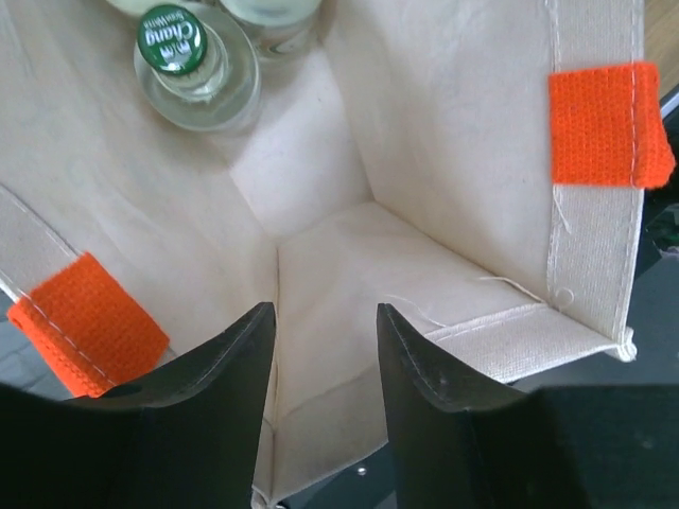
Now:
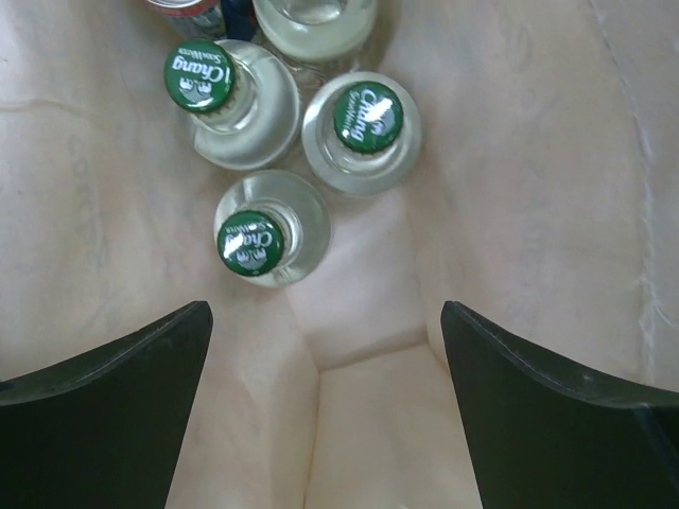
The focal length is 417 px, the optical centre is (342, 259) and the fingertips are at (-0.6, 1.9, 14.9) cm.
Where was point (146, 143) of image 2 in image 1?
out of view
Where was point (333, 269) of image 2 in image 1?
[272, 147]
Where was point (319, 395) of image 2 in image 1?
[278, 263]
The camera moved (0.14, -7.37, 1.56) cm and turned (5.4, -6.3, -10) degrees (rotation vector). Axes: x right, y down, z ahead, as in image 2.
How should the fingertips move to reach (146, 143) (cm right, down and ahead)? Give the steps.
Same point in image 1: out of view, so can't triangulate
Depth ~ 20.8 cm
Right of the camera = (x - centre x) * depth / focal length = (146 - 342) * 20.8 / 417 = -9.8 cm
Down from the camera = (y - centre y) * depth / focal length = (143 - 259) * 20.8 / 417 = -5.8 cm
From the fingertips = (right, down, depth) - fingertips = (-9.8, -5.8, 20.8) - (-0.6, 1.9, 14.9) = (-9.2, -7.7, 5.9) cm
If I closed now, would that point be between the fingertips? no
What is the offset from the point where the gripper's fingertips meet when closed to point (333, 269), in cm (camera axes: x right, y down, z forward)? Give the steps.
Same point in image 1: (272, 147)
Lens distortion: small
Without the rotation = (272, 147) rotated by (-5.4, 6.3, 10) degrees = (336, 183)
Parallax in y = 183 - 269 = -86 px
Pixels from centre = 183 - 259 = -76 px
Depth = (focal length * move down - pixels from centre * move ahead) / parallax = (417 * (-7.37) - (-76) * 1.56) / (-86) = (-3073.29 - (-118.56)) / (-86) = -2954.73 / (-86) = 34.4 cm
Right of the camera = (x - centre x) * depth / focal length = (333 - 342) * 34.4 / 417 = -0.7 cm
Down from the camera = (y - centre y) * depth / focal length = (269 - 259) * 34.4 / 417 = 0.8 cm
From the fingertips = (right, down, depth) - fingertips = (-0.7, 0.8, 34.4) - (-0.6, 1.9, 14.9) = (-0.1, -1.1, 19.5) cm
If I closed now, would that point be between the fingertips? no
